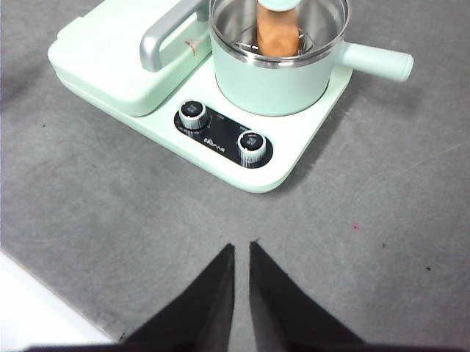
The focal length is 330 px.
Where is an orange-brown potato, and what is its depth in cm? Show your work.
Location: (277, 27)
Endpoints: (258, 30), (298, 30)
Span in the image = 298 - 258 = 40 px
True span: about 4.6 cm
Depth = focal length * true span / span in the image = 330 * 4.6 / 40 = 37.9 cm
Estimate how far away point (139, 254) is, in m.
0.391
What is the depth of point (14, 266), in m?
0.385
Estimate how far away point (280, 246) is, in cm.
39.5
